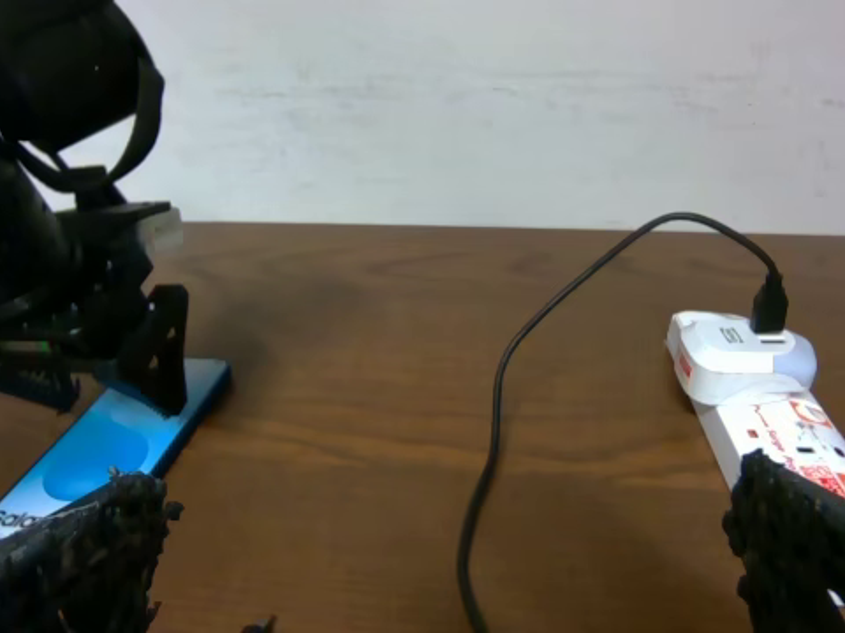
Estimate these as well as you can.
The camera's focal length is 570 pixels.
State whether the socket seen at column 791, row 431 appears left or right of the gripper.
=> right
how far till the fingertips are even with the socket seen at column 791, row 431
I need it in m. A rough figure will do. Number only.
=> 0.18
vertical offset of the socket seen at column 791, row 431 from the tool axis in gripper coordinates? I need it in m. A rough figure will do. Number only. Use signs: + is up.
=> -0.11
